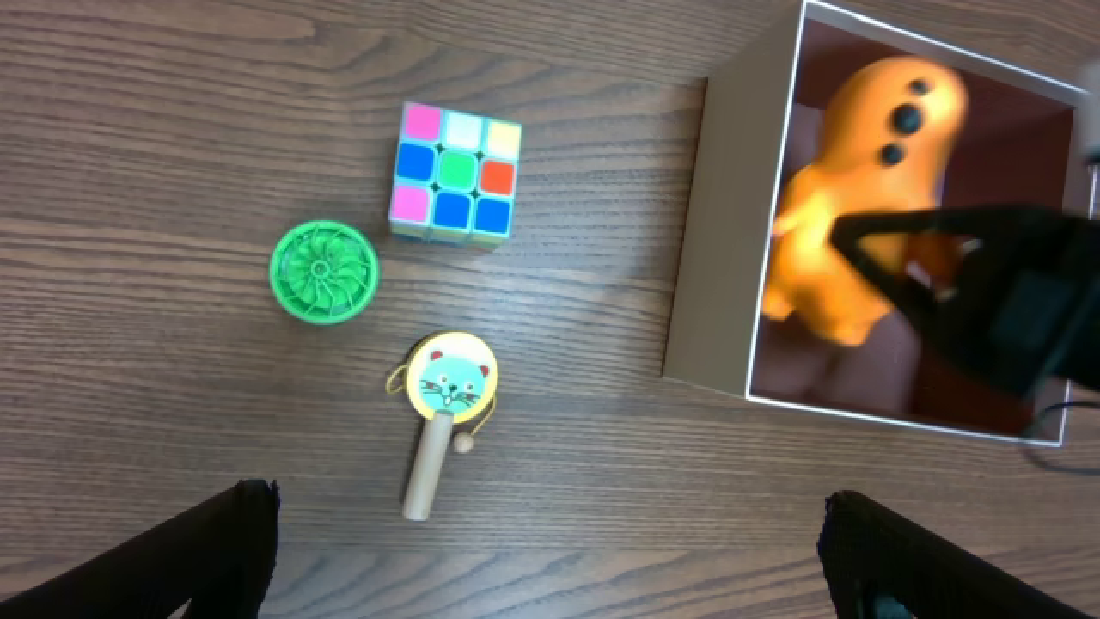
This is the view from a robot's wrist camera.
> Hey, can you tell me if the green disc is narrower than 0.078 m? Reply YES or NO.
YES
> in the image, relative to the wooden cat-face rattle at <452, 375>, is the orange toy left or right?
right
> Someone wants to drag the orange toy to the colourful cube at <456, 169>. Do they drag it right or left in the picture?
left
> Using the green disc as the anchor, say whether the orange toy is right or left of it in the image.
right
> The orange toy remains still. In the picture, must the wooden cat-face rattle travel down or up to get to it?
up
> To reach the wooden cat-face rattle in this image, which way should the green disc go vertically?
down
> Vertical direction only, in the image: which way is the wooden cat-face rattle from the colourful cube at <456, 169>, up or down?
down
